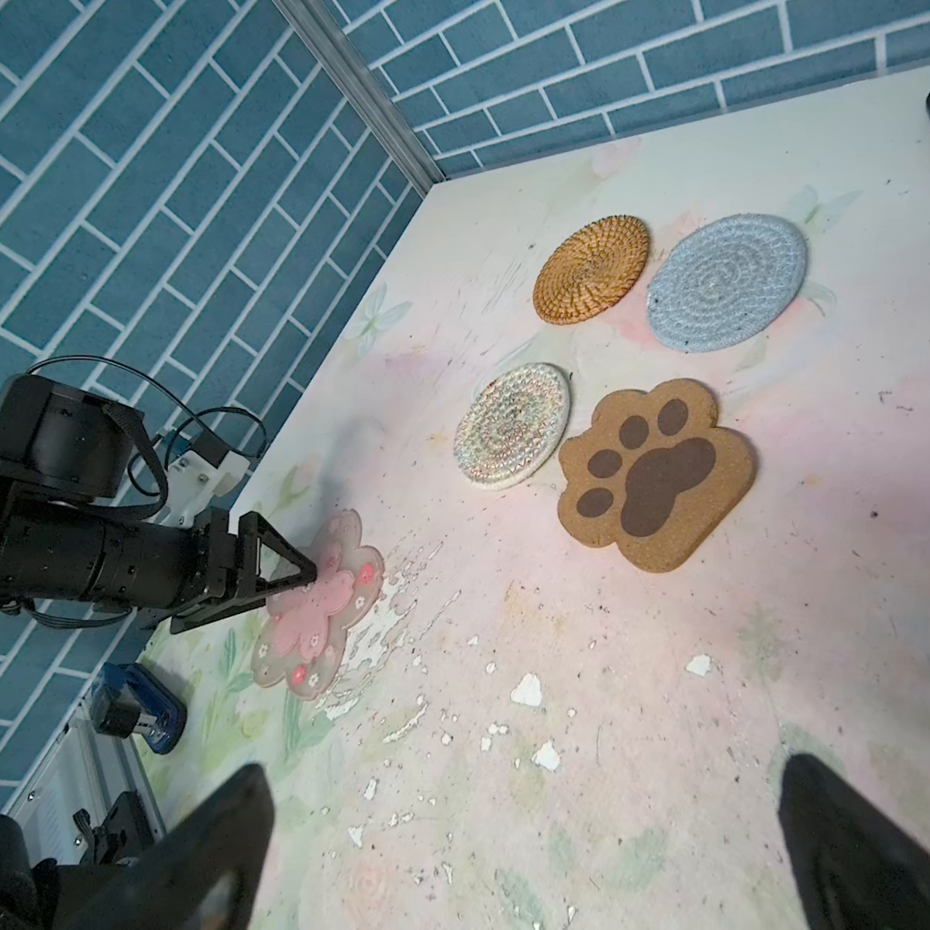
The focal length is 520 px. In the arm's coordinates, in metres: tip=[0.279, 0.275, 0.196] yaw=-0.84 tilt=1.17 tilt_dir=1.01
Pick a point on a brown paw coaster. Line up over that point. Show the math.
Brown paw coaster: at (659, 470)
Where the gripper would land: (752, 841)
Error right in the image ≈ -0.006 m
Error up in the image ≈ 0.180 m
Image right, in the arm's axes = (cos(yaw), sin(yaw)) = (cos(-0.84), sin(-0.84)) = (0.667, -0.745)
Image up, in the arm's axes = (-sin(yaw), cos(yaw)) = (0.745, 0.667)
Move = error right × image right + error up × image up = -0.006 × (0.667, -0.745) + 0.180 × (0.745, 0.667) = (0.130, 0.125) m
New position = tip + move = (0.279, 0.275) + (0.130, 0.125) = (0.409, 0.400) m
Length of the move = √(0.130² + 0.125²) = 0.180 m
Lined up to begin with (within 0.02 m)? 0.180 ≥ 0.02, so no
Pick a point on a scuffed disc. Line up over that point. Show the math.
Scuffed disc: at (509, 431)
Where the gripper would land: (752, 841)
Error right in the image ≈ -0.116 m
Error up in the image ≈ 0.261 m
Image right, in the arm's axes = (cos(yaw), sin(yaw)) = (cos(-0.84), sin(-0.84)) = (0.667, -0.745)
Image up, in the arm's axes = (-sin(yaw), cos(yaw)) = (0.745, 0.667)
Move = error right × image right + error up × image up = -0.116 × (0.667, -0.745) + 0.261 × (0.745, 0.667) = (0.117, 0.261) m
New position = tip + move = (0.279, 0.275) + (0.117, 0.261) = (0.396, 0.536) m
Length of the move = √(0.117² + 0.261²) = 0.286 m
Lined up to begin with (within 0.02 m)? 0.286 ≥ 0.02, so no
